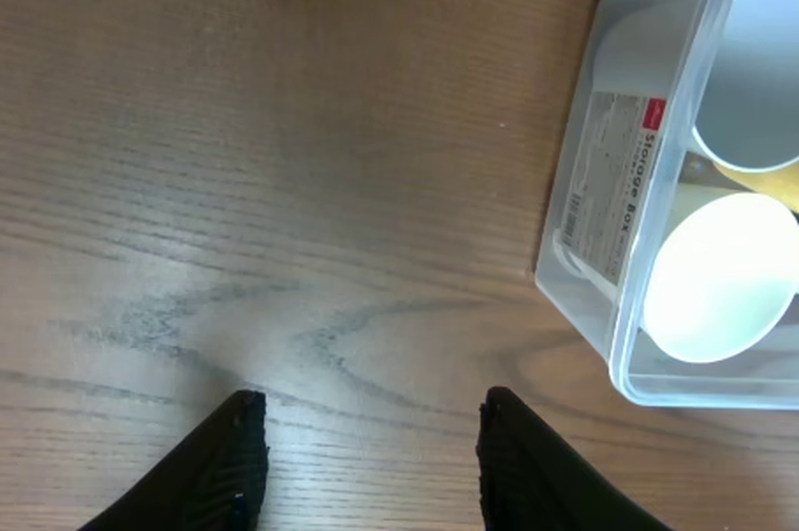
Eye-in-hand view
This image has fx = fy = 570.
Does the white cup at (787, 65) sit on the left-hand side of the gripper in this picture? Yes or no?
no
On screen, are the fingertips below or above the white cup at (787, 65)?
below
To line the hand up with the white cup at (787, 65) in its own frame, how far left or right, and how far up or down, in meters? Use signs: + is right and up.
[0.182, 0.023]
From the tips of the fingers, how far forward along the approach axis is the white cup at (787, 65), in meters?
0.175
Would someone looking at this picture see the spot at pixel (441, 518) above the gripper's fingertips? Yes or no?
no
